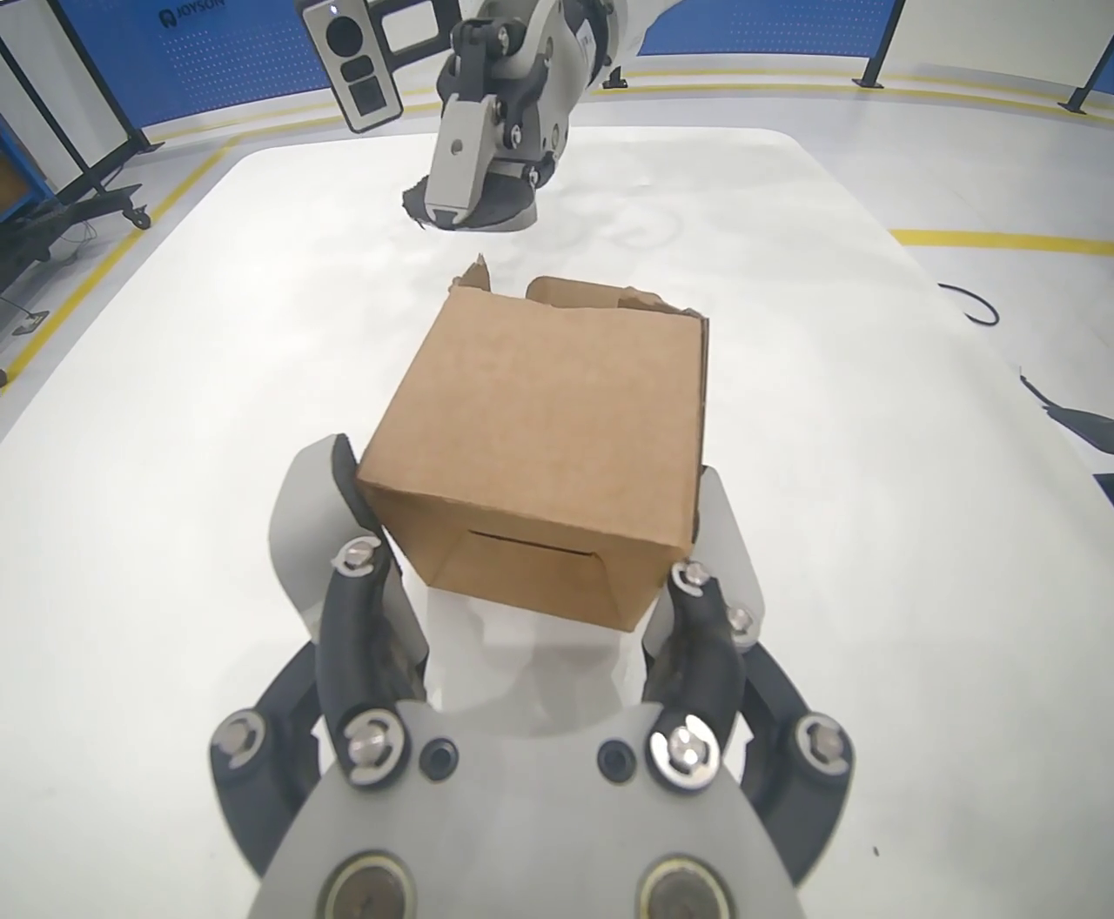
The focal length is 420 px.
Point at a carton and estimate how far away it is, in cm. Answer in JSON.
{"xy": [540, 425], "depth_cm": 10.3}
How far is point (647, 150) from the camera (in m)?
0.392
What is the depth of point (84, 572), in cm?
17.2
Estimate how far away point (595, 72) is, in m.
0.227
